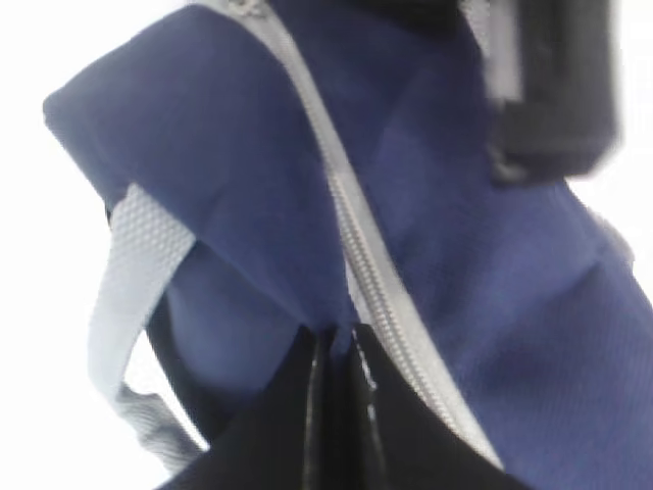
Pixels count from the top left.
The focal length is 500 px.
Between the spot at x=3, y=458 and the spot at x=72, y=61, the lens is nearest to the spot at x=3, y=458.
The range from the camera to the spot at x=87, y=206 is 335 mm.
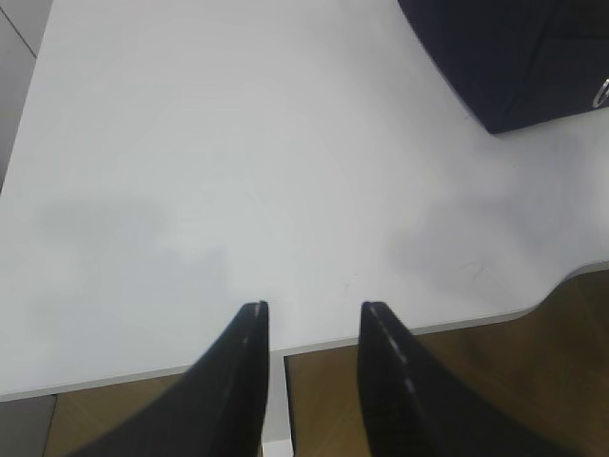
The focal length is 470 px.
Between the spot at x=43, y=118 and the bag located at x=514, y=56, the lens is nearest to the bag located at x=514, y=56.
The range from the camera to the spot at x=19, y=176 is 355 mm.
